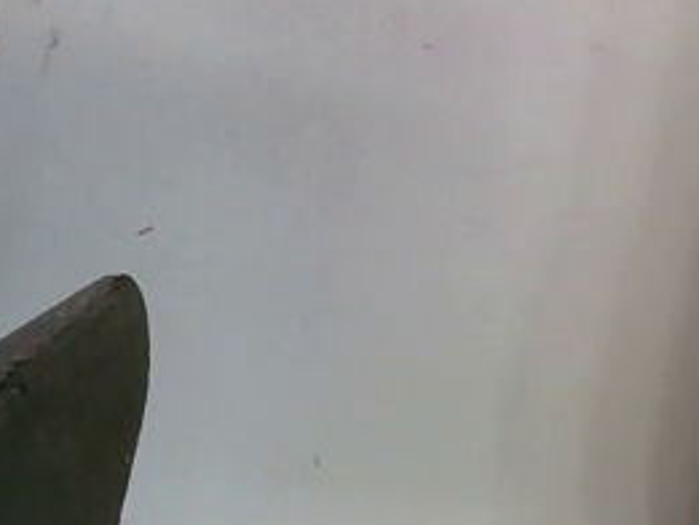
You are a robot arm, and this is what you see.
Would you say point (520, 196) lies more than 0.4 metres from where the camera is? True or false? False
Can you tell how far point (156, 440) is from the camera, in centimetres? 22.3 centimetres
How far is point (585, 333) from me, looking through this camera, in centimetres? 25.7 centimetres
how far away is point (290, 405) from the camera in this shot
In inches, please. 9.2 inches
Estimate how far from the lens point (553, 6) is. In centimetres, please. 27.9 centimetres
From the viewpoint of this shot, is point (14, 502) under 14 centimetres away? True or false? True
